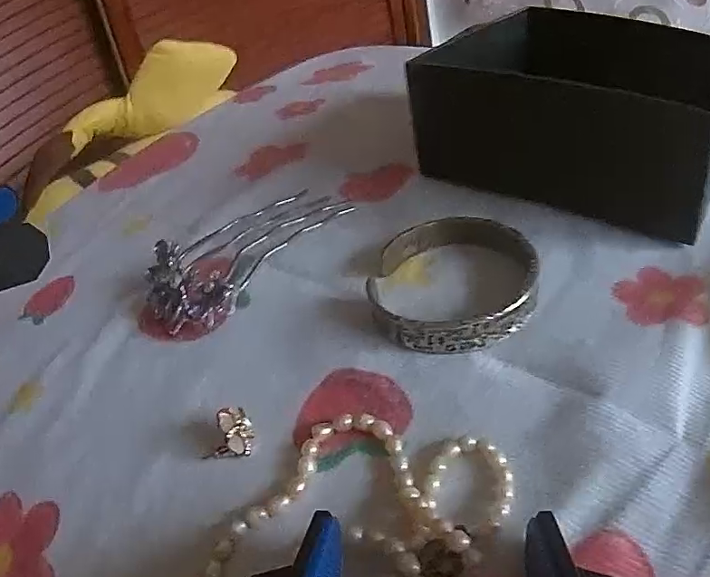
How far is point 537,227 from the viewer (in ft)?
0.69

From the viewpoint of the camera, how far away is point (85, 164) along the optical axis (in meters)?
0.66

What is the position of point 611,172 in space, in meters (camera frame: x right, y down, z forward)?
(0.092, -0.046, 0.189)

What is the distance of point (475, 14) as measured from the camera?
6.821ft

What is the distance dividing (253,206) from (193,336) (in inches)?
3.48

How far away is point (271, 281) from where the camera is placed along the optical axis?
218 mm

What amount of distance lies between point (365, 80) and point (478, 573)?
14.17 inches

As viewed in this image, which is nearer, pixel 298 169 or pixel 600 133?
pixel 600 133

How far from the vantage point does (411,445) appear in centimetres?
14.5

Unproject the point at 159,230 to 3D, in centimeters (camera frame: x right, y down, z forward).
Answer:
(-10.1, -3.3, 27.8)

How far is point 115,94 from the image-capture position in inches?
32.37

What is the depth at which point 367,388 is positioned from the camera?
0.17 metres

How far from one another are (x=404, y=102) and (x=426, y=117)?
0.12m

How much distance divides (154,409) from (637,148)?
0.19m

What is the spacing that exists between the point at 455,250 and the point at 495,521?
0.362 feet

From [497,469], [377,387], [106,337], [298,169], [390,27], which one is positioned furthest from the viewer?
[390,27]

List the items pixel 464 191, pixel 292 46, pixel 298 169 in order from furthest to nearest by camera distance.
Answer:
pixel 292 46 → pixel 298 169 → pixel 464 191

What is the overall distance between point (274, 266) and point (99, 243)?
0.13 meters

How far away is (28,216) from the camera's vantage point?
571 millimetres

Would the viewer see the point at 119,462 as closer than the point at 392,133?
Yes

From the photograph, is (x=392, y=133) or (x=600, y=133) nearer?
(x=600, y=133)

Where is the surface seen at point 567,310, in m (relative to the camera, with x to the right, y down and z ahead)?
(0.068, 0.006, 0.172)

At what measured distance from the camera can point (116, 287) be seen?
247 millimetres
